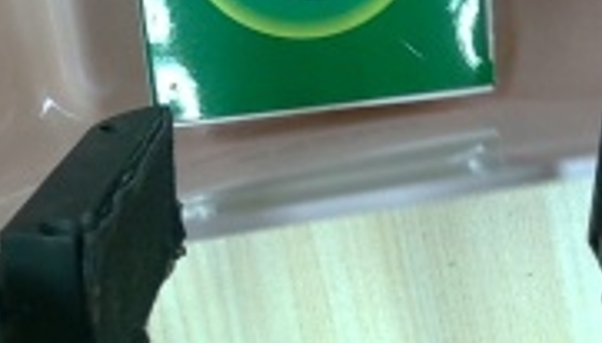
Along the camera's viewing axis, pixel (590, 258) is 10 inches out.
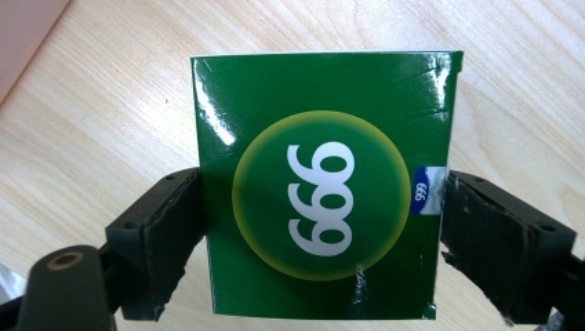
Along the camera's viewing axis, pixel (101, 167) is 7 inches out.
